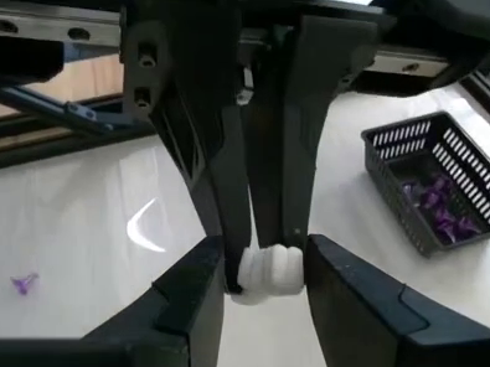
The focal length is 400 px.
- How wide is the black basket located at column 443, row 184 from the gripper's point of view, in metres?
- Around 0.114 m.
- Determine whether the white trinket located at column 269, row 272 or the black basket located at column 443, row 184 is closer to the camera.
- The white trinket.
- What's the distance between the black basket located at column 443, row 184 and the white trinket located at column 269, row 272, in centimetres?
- Around 42.2 cm.
